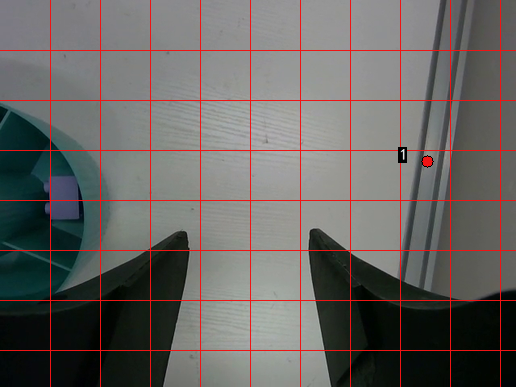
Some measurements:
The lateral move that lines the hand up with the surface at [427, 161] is 20.5 centimetres to the right.
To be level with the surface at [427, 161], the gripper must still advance 18.9 centimetres.
